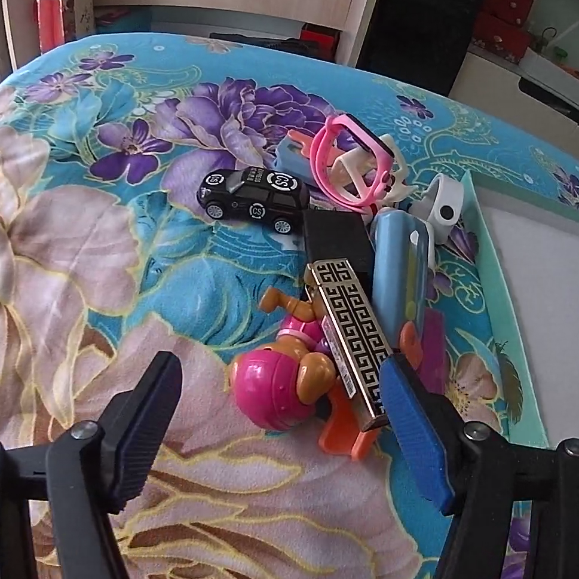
Prompt: Determine whether the black toy car at (273,198) is wider than 6 cm.
Response: nope

Prompt: What is the maximum extent of the black toy car at (273,198)? A rough figure will do.
Response: 7 cm

Prompt: Estimate how far from the lens the pink watch at (319,152) is. A rough figure will do.
Response: 24 cm

